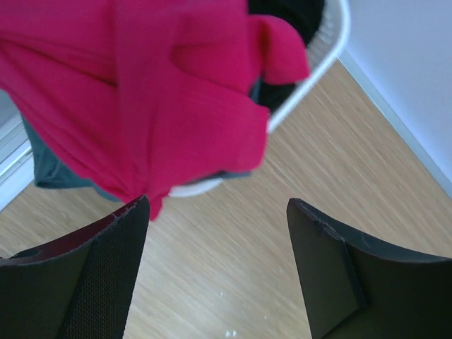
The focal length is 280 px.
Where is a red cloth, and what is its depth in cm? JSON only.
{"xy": [132, 87], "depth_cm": 19.2}
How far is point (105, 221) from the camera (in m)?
0.109
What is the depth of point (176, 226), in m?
0.374
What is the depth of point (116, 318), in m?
0.103
